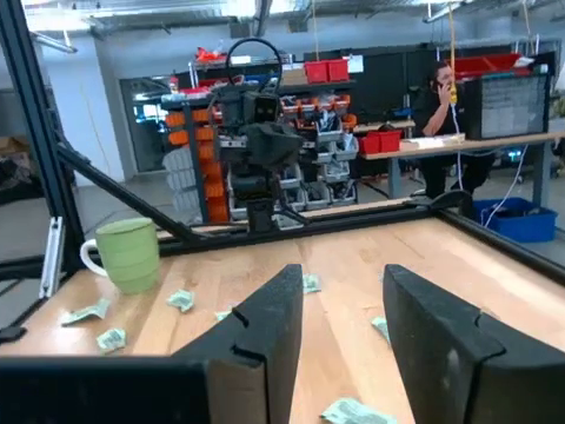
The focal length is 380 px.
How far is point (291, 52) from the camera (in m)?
5.079
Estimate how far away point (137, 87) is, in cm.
521.5
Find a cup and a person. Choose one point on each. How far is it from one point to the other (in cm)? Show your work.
Cup: at (128, 254), depth ≈ 56.6 cm
Person: at (441, 108), depth ≈ 263.8 cm
Difference across the image ≈ 145.1 cm
Depth difference = 263.8 − 56.6 = 207.2 cm
Total distance = √(difference across the image² + depth difference²) = √(145.1² + 207.2²) = 253.0 cm
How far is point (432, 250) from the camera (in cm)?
63.3
